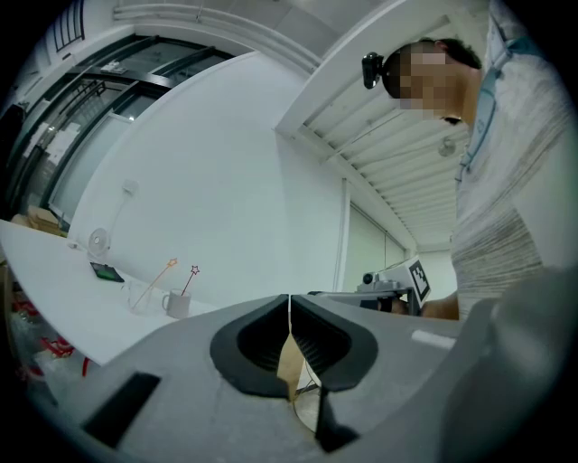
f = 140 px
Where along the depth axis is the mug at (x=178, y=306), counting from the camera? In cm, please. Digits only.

36.5

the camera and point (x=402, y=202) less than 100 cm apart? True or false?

False

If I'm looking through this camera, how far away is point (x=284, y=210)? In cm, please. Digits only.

119.7

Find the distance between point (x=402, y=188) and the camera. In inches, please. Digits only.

75.2

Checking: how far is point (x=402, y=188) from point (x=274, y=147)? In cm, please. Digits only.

219.9

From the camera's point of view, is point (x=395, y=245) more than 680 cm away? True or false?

False

